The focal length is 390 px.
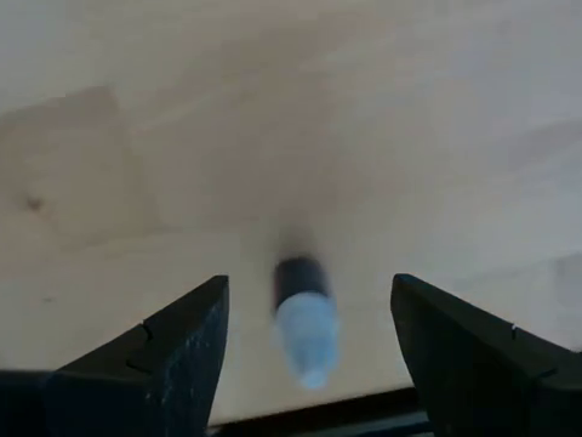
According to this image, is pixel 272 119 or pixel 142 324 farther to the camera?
pixel 272 119

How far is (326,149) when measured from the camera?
5.34 inches

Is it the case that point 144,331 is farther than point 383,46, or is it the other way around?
point 383,46

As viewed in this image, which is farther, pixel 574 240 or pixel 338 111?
pixel 574 240

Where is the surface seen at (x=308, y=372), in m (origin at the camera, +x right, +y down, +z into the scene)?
(0.005, 0.047, 0.120)

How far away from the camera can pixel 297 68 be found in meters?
0.125

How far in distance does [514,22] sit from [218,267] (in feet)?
0.418

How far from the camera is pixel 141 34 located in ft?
0.379

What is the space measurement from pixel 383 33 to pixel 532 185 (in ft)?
0.259

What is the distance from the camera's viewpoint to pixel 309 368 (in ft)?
0.393

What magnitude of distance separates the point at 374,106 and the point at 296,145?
0.028 m

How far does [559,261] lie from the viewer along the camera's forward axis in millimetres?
164

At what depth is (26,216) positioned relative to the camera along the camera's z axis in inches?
5.19

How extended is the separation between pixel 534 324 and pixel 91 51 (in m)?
0.200

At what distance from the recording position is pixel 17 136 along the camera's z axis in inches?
4.80

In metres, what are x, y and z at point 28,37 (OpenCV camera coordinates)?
(-0.079, -0.054, 0.112)

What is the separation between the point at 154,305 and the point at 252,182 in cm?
6.3

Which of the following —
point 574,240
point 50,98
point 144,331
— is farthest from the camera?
point 574,240

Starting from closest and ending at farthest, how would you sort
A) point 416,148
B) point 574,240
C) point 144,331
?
point 144,331 < point 416,148 < point 574,240

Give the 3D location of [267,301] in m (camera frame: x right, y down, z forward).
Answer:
(-0.010, 0.033, 0.156)

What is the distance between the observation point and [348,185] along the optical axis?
0.141 meters

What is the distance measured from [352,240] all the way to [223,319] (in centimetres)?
6.9

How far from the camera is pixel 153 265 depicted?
0.474 feet
